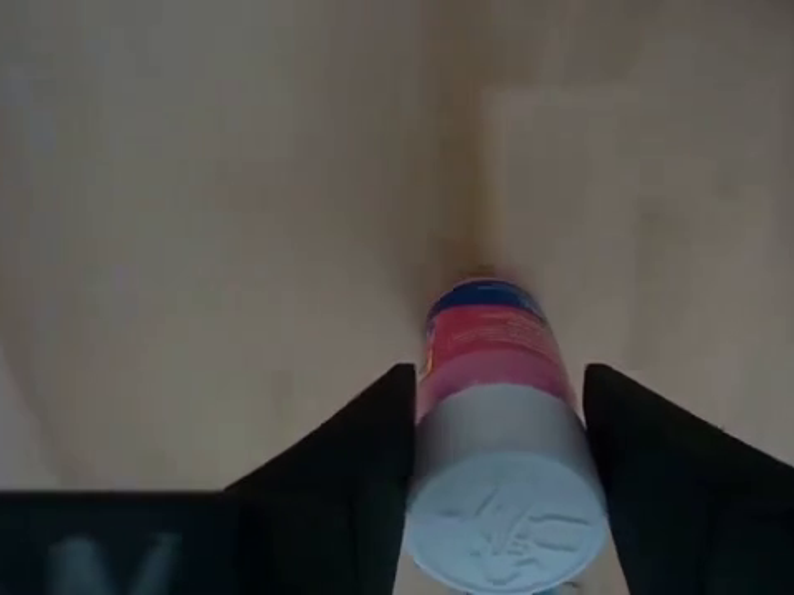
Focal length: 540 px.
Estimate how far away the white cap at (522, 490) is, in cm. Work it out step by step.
Actual size ≈ 2.9 cm
Endpoints: (414, 490), (601, 490)
Size in the image = 601 - 414 = 187 px
Distance = focal length × actual size / size in the image = 540 × 2.9 / 187 = 8.4 cm
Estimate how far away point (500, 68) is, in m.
0.14
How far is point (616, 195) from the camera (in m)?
0.16
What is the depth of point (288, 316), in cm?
15.7
